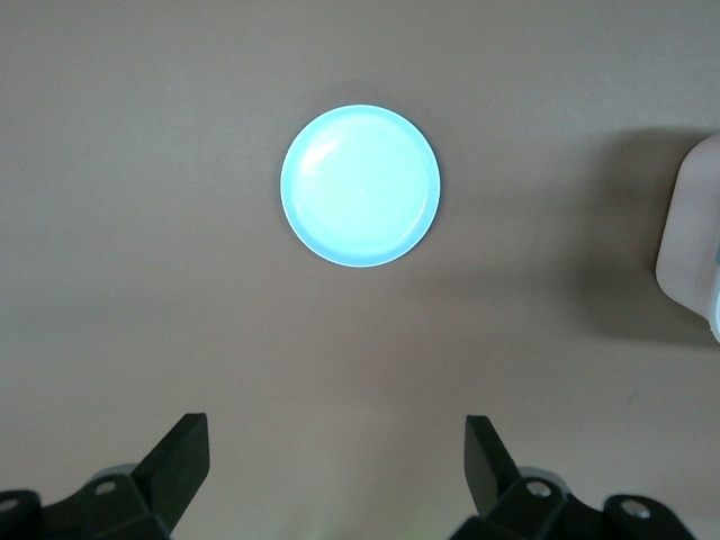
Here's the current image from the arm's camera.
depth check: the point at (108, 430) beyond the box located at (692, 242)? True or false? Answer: true
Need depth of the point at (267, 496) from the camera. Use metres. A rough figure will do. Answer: 0.64 metres
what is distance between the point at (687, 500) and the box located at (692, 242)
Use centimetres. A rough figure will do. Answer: 40 centimetres
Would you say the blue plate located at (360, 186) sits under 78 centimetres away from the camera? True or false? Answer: true
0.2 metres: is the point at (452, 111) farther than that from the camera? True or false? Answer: true
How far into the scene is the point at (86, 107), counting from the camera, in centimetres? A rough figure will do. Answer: 52 centimetres
